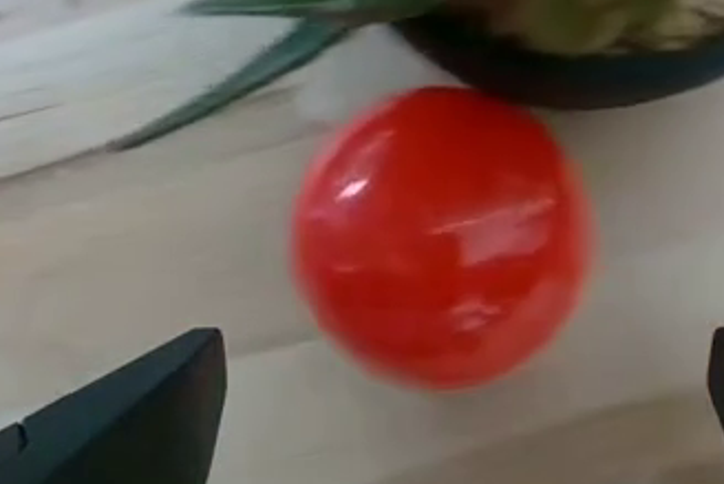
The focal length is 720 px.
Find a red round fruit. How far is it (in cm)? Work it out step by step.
Position in the image: (440, 239)
Endpoints: (314, 309), (570, 169)
Span in the image = sqrt((570 - 314)^2 + (309 - 169)^2) = 292 px
Actual span: about 5.0 cm
Depth = focal length * actual span / span in the image = 720 * 5.0 / 292 = 12.3 cm
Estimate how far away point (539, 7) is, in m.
0.088
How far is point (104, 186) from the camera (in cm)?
16.7
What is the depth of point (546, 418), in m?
0.151
